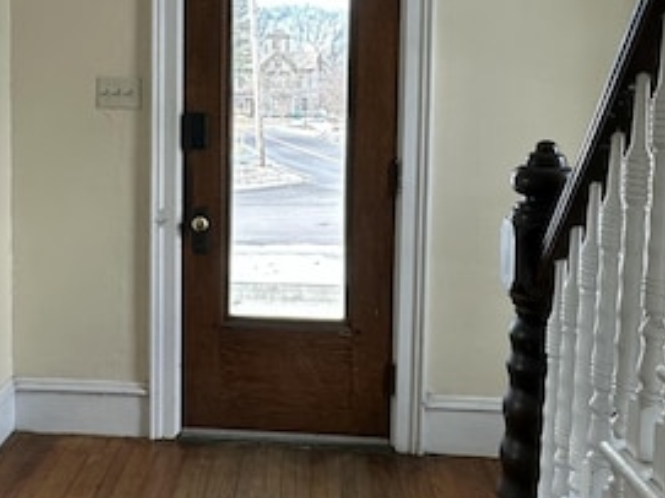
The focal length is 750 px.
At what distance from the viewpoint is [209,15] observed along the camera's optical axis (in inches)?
109

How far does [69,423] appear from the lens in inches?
123

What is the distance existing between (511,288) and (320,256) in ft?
3.70

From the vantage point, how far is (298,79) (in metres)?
2.86

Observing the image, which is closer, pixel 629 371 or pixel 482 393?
pixel 629 371

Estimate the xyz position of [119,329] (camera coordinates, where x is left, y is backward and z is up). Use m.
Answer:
(0.88, -3.05, -0.32)

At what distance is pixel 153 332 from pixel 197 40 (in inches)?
46.1

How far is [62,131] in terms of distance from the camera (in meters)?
2.88

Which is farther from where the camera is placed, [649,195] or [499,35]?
[499,35]

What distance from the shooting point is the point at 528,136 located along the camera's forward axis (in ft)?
9.61

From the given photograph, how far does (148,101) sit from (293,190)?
66 cm

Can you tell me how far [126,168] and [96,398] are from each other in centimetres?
96

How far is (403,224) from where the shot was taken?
2956mm

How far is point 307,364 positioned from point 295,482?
1.45 ft

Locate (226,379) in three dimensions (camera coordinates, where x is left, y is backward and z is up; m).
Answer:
(0.44, -3.10, -0.51)

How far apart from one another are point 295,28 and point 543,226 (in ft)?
4.43

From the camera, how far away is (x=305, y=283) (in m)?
3.04

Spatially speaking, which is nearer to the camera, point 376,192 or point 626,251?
point 626,251

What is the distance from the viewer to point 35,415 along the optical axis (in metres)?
3.11

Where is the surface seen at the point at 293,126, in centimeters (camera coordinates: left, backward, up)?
(16, -290, 48)

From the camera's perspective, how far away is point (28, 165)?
291cm
